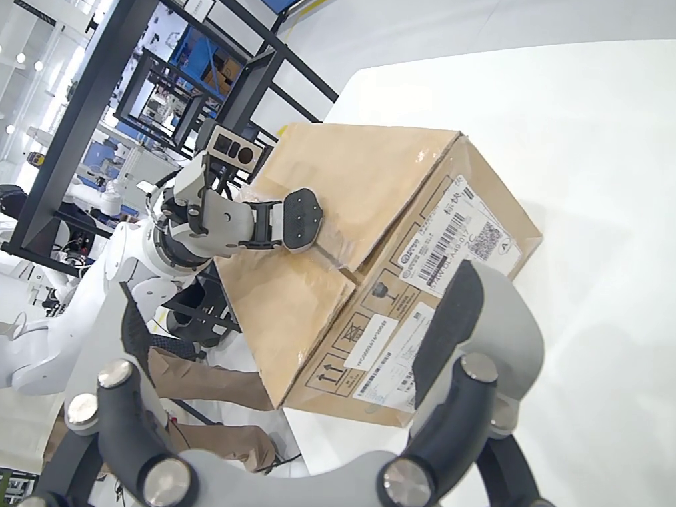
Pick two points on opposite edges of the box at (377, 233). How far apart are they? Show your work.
True size ≈ 24.1 cm
Endpoints: (265, 386), (453, 131)
Size in pixels = √((453 − 265)² + (386 − 131)²) = 317 px
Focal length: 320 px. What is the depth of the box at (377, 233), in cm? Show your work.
Distance from the camera = focal length × true size ÷ size in pixels = 320 × 24.1 ÷ 317 = 24.3 cm
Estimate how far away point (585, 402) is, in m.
0.225
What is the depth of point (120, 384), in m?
0.074
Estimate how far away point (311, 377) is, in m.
0.251
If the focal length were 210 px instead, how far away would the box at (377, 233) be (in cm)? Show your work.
Distance from the camera = focal length × true size ÷ size in pixels = 210 × 24.1 ÷ 317 = 16.0 cm
